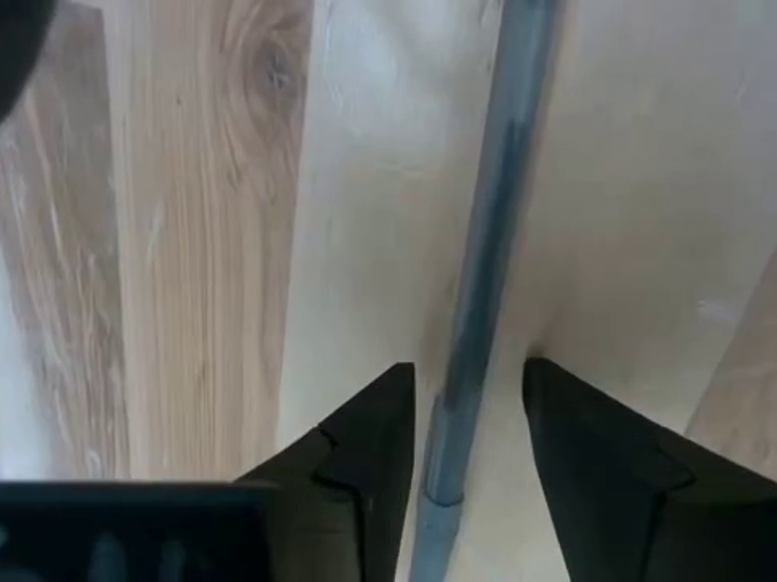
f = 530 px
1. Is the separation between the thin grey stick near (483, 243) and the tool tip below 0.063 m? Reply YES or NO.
YES.
